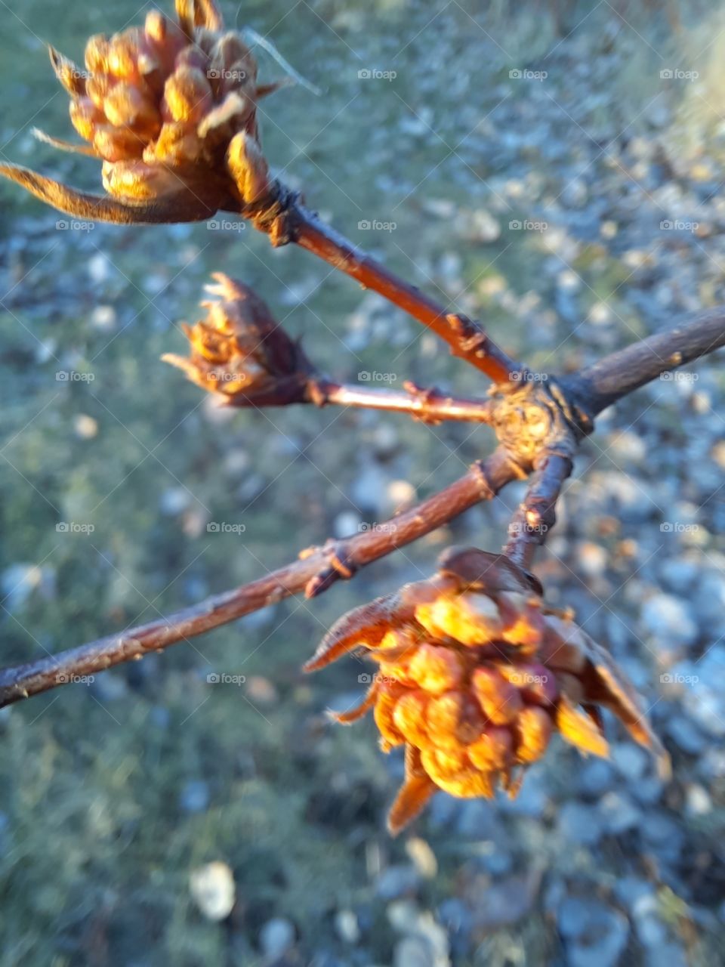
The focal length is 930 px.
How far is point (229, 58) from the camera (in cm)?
7.3
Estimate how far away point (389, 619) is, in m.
0.07
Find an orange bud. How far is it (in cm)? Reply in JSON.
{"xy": [496, 696], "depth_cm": 6.7}
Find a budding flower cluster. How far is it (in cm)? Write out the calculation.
Position in the image: (479, 679)
Opposite edges: (320, 647), (642, 714)
Size in the image = sqrt((642 - 320)^2 + (714 - 647)^2) = 329 px
Actual size: about 2.4 cm
Distance = focal length * actual size / size in the image = 930 * 2.4 / 329 = 6.8 cm
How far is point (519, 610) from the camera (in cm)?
6.8
